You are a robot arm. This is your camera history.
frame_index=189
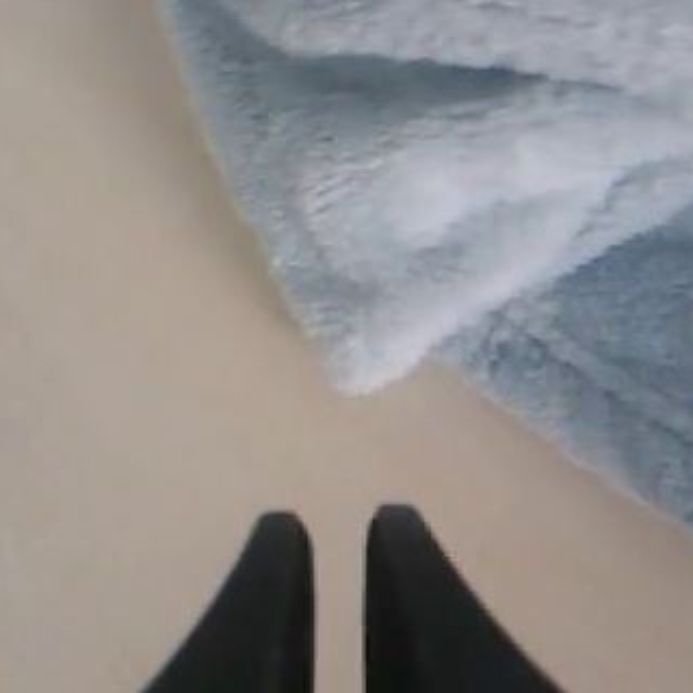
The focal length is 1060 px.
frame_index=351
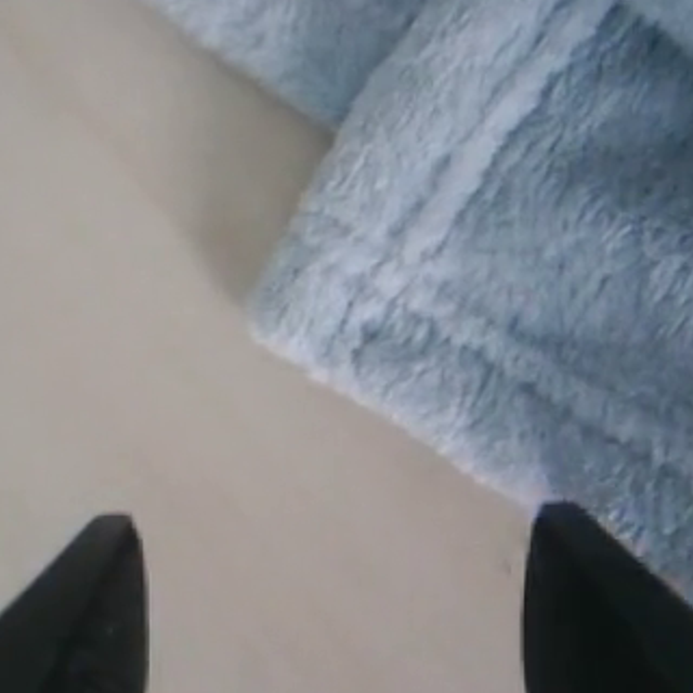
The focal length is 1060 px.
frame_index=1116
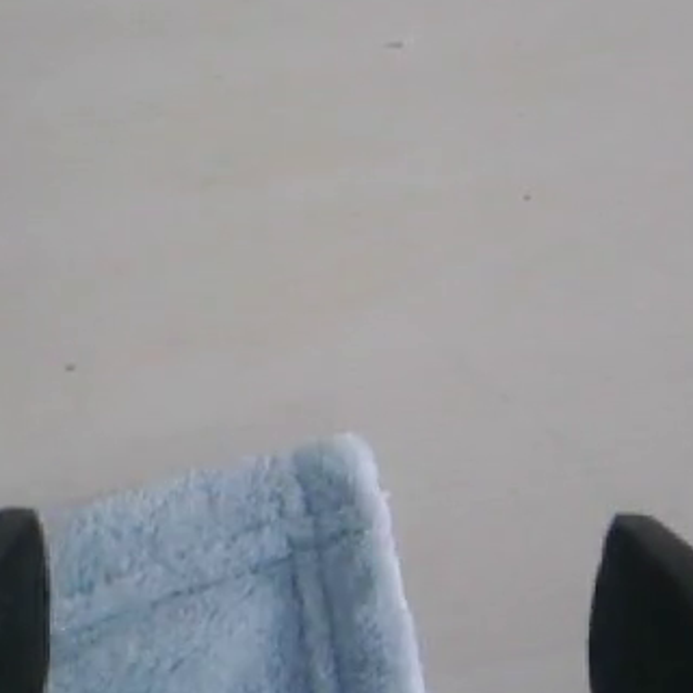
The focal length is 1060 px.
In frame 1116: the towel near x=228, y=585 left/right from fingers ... left 2 cm
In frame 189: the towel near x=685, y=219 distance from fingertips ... 13 cm
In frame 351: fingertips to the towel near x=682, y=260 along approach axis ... 4 cm
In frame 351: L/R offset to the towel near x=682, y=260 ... right 5 cm
